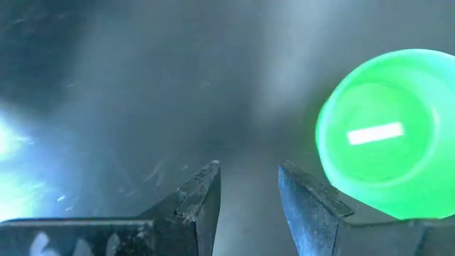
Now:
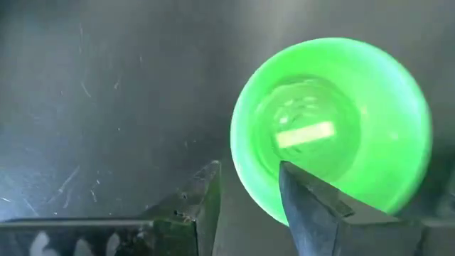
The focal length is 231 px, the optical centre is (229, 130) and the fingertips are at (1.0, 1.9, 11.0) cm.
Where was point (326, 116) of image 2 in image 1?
[397, 117]
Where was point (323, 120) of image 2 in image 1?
[394, 121]
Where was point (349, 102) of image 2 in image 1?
[423, 104]
